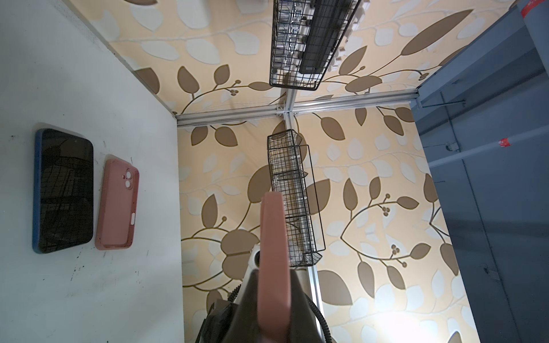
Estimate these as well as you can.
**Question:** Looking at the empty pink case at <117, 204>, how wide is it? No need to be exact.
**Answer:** about 71 mm

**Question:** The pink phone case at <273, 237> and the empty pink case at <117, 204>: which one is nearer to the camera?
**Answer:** the pink phone case

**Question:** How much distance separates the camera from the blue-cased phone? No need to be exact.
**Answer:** about 260 mm

